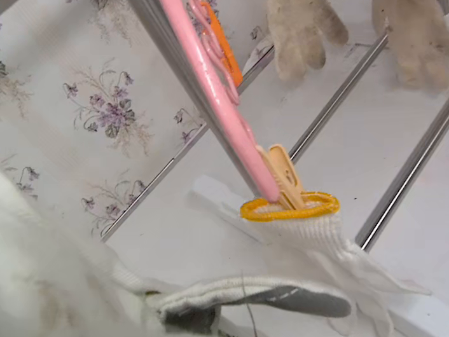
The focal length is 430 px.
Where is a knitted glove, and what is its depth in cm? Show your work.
Position in the image: (409, 14)
Opposite edges: (388, 36), (441, 10)
Size in the image = √((441 − 388)² + (36 − 10)²) = 59 px
Actual size ≈ 7.3 cm
Depth = focal length × actual size ÷ size in the image = 430 × 7.3 ÷ 59 = 53.2 cm
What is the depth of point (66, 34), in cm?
65.7
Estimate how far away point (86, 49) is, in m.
0.681
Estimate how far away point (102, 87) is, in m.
0.709
